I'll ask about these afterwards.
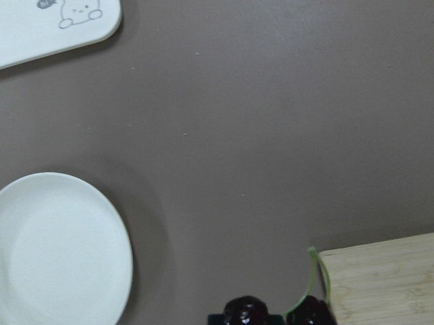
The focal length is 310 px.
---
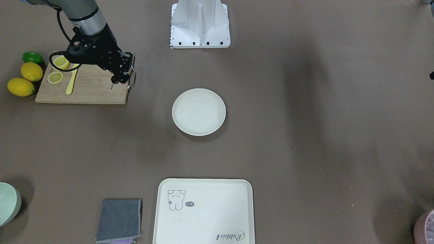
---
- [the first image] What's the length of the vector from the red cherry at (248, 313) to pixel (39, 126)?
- Around 36.4cm, point to point.
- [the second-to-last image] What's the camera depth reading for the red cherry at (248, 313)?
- The red cherry at (248, 313) sits about 13.2cm away.
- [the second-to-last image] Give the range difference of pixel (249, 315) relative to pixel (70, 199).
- That's about -23.1cm.
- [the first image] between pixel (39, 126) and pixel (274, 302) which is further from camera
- Pixel (39, 126).
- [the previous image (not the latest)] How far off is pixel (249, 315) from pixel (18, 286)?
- approx 34.6cm
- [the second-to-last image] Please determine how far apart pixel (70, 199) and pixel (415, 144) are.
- About 37.4cm.
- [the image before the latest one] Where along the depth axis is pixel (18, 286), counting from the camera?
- Maybe 36.3cm.
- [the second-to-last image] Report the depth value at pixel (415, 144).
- Depth: 30.9cm.
